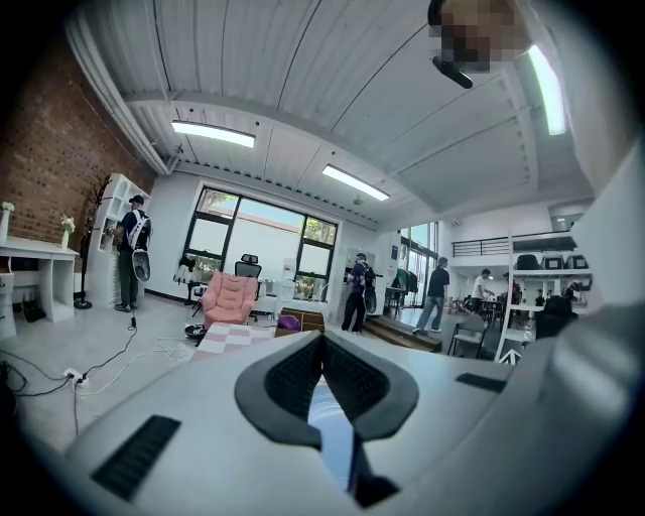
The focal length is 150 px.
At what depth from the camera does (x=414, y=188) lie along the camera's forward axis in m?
2.328

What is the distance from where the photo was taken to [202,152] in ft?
6.928

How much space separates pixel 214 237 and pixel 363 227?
12.609 ft

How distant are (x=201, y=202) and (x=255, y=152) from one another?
180.5 centimetres

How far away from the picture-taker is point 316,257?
4.005 m

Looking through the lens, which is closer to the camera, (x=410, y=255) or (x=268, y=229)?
(x=268, y=229)

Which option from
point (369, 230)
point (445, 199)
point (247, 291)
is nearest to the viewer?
point (247, 291)

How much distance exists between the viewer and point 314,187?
3.123 m

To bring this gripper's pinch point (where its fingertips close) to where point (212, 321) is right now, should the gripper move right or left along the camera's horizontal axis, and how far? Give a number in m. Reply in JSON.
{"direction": "left", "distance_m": 1.212}

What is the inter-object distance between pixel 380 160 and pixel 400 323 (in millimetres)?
3489

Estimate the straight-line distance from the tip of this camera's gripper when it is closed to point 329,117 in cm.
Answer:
219.2

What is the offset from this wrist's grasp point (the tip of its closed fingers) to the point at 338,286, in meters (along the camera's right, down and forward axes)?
(0.387, 0.646, 3.443)

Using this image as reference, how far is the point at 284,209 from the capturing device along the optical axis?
3.676m

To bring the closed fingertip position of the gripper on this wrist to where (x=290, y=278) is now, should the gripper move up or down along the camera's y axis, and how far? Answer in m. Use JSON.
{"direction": "down", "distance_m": 0.395}

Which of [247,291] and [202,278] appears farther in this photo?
[202,278]

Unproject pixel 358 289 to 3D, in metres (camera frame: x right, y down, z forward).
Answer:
(0.726, 0.642, 2.919)

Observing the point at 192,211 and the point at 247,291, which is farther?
the point at 192,211

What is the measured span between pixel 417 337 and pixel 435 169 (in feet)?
9.651

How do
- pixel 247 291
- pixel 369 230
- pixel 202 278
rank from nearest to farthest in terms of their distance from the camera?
pixel 247 291
pixel 202 278
pixel 369 230

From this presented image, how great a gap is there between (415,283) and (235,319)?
16.871 ft

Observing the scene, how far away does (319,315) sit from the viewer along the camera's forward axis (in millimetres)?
660

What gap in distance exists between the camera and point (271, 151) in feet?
7.069

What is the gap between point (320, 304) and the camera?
3461 millimetres

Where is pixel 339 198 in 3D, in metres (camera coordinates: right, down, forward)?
(0.412, -1.387, 3.404)

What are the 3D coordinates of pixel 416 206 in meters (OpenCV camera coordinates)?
(2.126, -1.146, 2.984)

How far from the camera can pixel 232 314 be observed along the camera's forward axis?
162.0 centimetres

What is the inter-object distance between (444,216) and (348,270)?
245.9 cm
